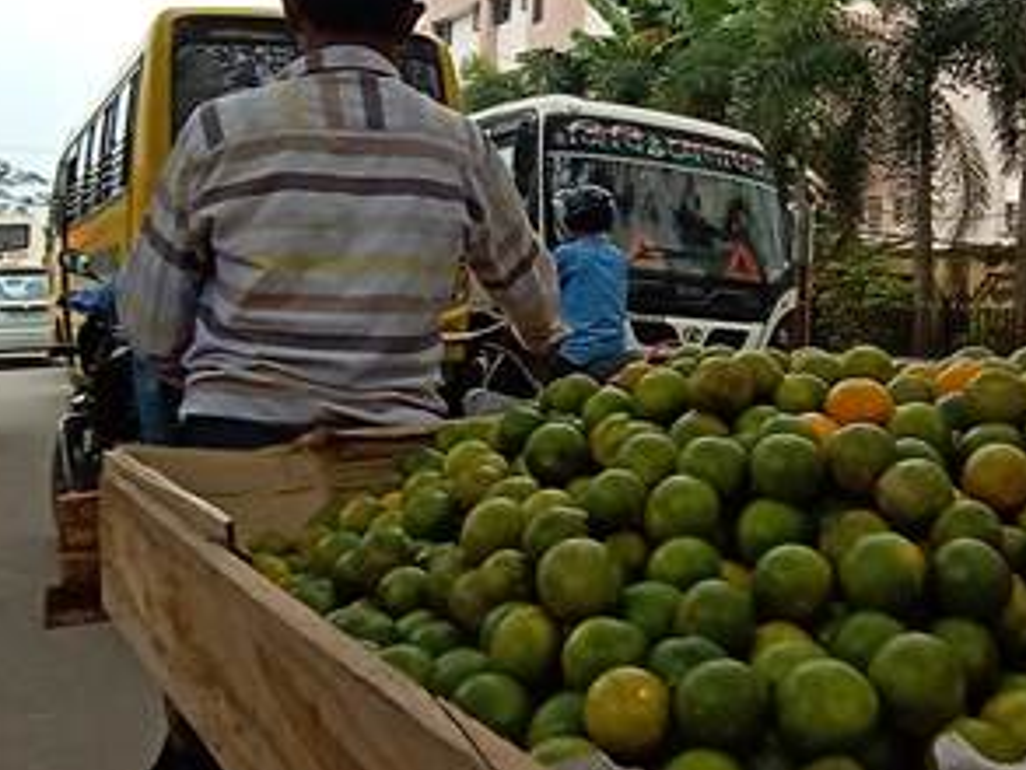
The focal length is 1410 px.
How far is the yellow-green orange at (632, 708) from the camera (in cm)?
149.4
